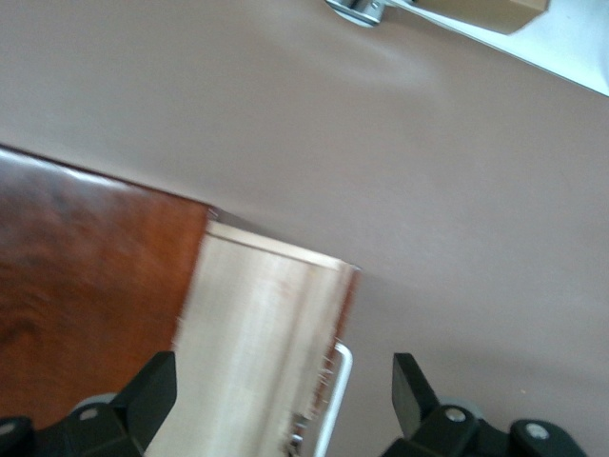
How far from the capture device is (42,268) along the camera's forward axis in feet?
0.84

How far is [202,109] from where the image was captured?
18.63 inches

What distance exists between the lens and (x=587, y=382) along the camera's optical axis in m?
0.60

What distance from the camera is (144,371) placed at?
5.21 inches

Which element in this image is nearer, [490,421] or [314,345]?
[314,345]

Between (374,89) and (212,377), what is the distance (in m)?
0.42

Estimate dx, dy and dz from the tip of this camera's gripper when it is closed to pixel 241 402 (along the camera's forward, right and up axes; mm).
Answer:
(205, -56, -108)

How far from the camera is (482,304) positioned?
1.829 feet

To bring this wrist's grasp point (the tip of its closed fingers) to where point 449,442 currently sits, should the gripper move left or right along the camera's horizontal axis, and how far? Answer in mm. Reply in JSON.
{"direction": "right", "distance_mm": 46}

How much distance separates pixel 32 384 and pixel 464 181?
1.793ft

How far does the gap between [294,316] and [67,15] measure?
1.471 ft

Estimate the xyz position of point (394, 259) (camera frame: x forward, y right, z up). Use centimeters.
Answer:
(52.9, 12.4, -3.8)

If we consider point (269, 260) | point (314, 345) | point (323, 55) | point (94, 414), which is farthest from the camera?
point (323, 55)

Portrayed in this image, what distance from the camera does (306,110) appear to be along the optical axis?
499 millimetres

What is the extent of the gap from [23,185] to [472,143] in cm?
54.0

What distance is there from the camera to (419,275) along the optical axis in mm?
536

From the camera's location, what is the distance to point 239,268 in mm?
363

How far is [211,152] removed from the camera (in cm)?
47.7

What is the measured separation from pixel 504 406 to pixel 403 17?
1.979ft

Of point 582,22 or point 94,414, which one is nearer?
point 94,414

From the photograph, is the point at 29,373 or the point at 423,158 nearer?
the point at 29,373

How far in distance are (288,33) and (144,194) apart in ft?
1.12

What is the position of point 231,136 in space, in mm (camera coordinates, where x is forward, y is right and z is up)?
(481, -99, 125)

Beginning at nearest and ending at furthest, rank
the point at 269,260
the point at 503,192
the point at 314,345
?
1. the point at 314,345
2. the point at 269,260
3. the point at 503,192

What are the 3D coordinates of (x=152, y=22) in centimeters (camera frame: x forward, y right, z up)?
(45.9, -19.5, 26.4)

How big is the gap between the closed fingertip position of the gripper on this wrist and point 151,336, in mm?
149

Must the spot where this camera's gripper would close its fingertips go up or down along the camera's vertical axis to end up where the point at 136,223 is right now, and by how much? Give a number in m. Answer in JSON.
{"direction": "up", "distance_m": 0.069}
